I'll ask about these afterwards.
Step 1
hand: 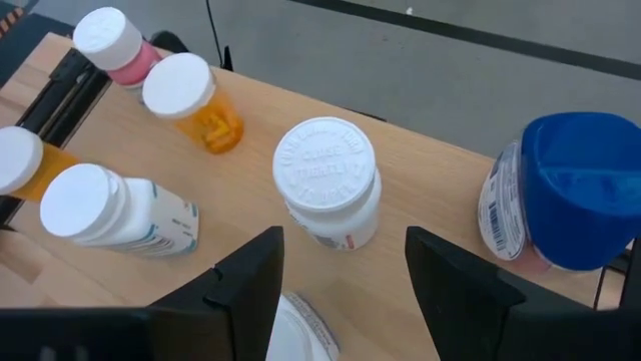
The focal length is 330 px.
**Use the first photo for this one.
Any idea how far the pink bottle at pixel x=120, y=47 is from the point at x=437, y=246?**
Around 23.4 centimeters.

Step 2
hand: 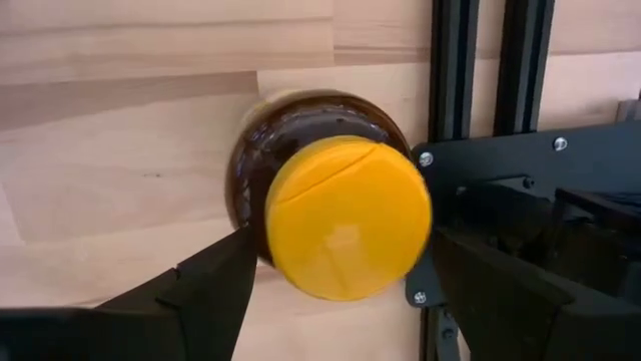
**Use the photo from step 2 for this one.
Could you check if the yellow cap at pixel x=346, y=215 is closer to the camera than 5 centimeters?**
no

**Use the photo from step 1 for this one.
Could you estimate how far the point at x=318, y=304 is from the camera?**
Close to 20.8 centimeters.

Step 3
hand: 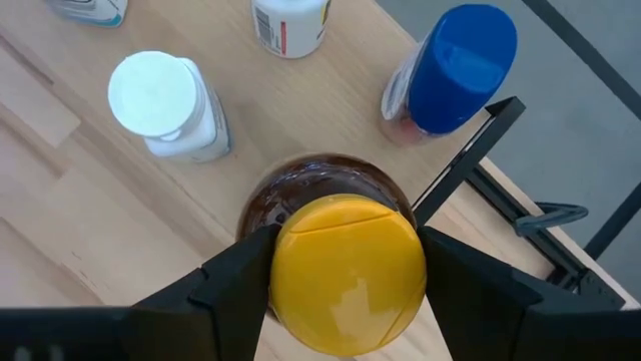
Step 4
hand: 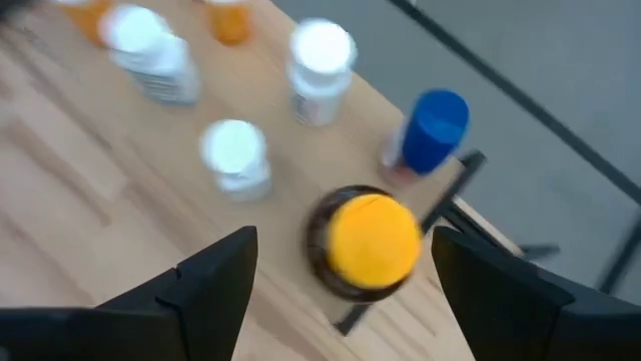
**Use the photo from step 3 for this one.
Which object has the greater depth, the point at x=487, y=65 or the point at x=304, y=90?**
Probably the point at x=304, y=90.

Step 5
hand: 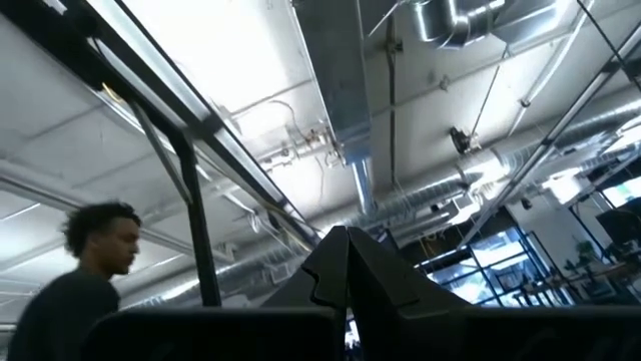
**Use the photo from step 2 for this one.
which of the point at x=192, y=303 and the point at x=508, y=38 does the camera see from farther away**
The point at x=508, y=38 is more distant.

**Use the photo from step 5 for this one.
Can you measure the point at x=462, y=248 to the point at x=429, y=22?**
About 399.0 centimeters, straight-line.

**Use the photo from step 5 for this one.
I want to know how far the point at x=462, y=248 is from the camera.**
That's 496.3 centimeters.

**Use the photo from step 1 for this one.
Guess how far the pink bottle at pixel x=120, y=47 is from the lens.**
It's roughly 21.6 centimeters from the lens.

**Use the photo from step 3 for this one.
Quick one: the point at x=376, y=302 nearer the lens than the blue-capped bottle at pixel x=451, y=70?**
yes

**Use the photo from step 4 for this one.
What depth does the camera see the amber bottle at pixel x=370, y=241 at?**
About 16.3 centimeters.

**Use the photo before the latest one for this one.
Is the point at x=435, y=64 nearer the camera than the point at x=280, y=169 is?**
no

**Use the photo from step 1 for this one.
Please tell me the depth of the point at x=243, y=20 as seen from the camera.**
158.7 centimeters or so.

